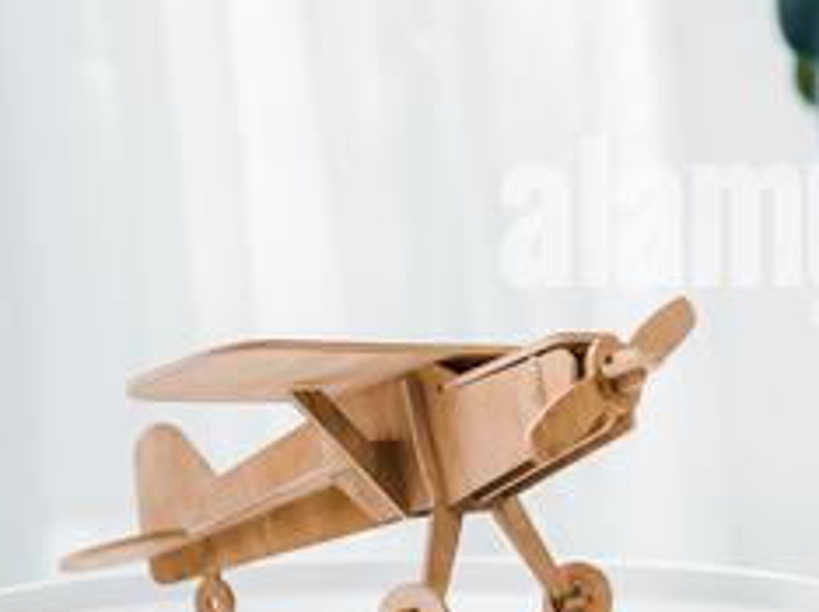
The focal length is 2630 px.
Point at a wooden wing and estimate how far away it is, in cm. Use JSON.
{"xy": [295, 368], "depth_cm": 129.7}
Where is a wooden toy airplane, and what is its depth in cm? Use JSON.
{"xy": [390, 463], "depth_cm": 127.0}
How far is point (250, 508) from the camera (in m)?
1.306
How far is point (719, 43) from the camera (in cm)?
271.8
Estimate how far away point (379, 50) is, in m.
2.270
